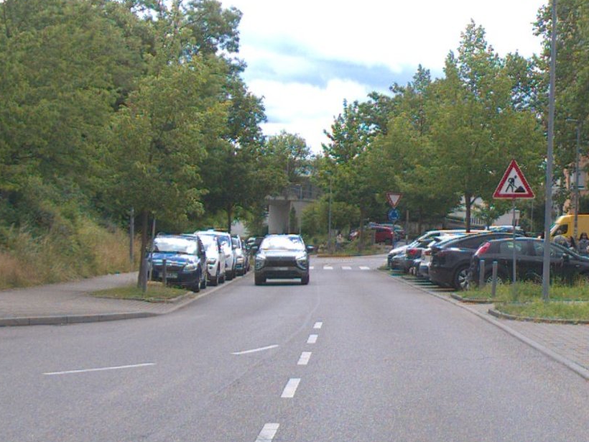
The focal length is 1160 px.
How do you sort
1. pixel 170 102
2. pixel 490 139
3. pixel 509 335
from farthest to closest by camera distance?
pixel 490 139 → pixel 170 102 → pixel 509 335

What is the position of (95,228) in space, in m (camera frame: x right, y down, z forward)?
(-7.11, 0.25, 43.28)

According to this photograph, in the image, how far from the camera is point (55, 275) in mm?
31856

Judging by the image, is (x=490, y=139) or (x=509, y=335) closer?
(x=509, y=335)

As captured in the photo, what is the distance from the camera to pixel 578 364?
12.9 meters

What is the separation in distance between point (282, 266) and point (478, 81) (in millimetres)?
10717

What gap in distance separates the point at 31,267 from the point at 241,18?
140ft

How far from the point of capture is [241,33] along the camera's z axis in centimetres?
6943

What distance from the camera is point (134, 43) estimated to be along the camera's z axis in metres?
55.7

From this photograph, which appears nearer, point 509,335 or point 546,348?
point 546,348

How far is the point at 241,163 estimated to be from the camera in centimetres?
5776

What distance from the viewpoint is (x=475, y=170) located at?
1658 inches

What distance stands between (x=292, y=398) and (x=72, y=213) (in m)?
29.2

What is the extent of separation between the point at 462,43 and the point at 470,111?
300 cm

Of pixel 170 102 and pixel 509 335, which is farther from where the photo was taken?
pixel 170 102

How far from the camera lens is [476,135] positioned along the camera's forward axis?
43238 mm

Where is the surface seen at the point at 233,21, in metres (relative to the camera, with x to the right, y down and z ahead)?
(-3.56, -11.19, 69.50)

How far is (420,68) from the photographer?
60299 mm

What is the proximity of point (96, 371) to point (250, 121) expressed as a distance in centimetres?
4710

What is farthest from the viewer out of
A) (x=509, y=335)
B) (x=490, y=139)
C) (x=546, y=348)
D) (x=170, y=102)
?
(x=490, y=139)

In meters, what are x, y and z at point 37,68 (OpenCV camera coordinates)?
(-6.99, -4.00, 33.17)

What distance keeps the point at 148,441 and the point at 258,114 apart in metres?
51.9

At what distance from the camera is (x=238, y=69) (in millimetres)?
68639
